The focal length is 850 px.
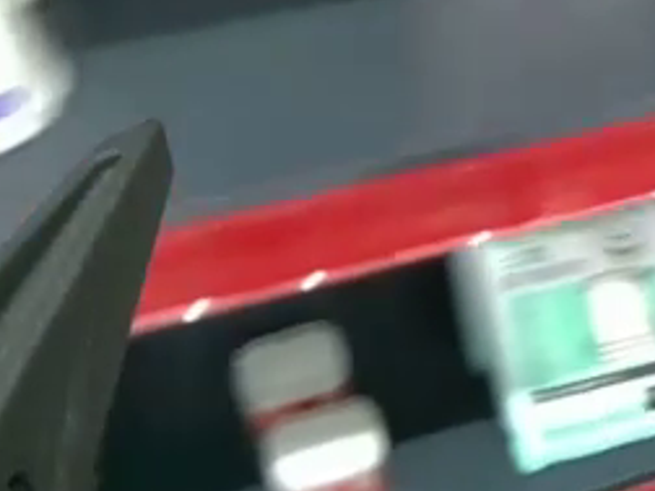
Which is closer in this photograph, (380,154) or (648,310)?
(380,154)

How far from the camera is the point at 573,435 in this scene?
2.260 feet

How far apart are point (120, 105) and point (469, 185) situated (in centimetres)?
17.2

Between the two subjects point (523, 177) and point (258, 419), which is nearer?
point (523, 177)

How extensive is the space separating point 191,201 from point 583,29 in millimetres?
219

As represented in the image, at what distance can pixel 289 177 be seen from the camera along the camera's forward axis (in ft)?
1.192

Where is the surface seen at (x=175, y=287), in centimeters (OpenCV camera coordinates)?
(-6.2, 1.7, 36.3)

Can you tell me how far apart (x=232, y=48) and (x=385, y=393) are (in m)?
0.418

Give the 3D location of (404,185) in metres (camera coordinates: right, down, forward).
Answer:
(0.033, -0.025, 0.361)

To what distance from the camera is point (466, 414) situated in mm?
748

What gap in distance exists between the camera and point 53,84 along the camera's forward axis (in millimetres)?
412

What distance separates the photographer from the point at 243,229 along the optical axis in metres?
0.360

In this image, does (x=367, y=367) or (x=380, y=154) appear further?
(x=367, y=367)

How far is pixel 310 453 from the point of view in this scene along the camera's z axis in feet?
2.131

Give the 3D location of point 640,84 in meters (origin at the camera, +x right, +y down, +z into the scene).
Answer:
(0.149, -0.076, 0.384)

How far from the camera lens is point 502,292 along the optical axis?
70.6 cm

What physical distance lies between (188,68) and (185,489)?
0.427 meters

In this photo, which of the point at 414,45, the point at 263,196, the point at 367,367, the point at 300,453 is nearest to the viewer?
the point at 263,196

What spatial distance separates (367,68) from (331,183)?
8.3cm

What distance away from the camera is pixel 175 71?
0.431 meters

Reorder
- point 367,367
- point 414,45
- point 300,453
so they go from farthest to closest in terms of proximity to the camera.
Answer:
1. point 367,367
2. point 300,453
3. point 414,45

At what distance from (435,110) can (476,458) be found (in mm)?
420

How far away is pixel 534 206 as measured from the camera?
37.6cm
